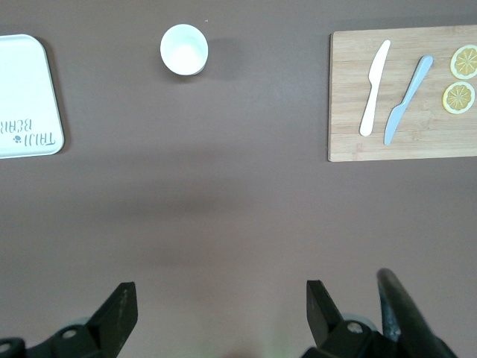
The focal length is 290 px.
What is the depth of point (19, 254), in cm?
62.3
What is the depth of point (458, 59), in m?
0.530
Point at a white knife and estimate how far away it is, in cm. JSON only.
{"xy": [380, 59], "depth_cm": 52.2}
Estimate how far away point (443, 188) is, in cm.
58.8
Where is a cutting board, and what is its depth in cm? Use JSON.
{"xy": [429, 132], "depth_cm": 55.7}
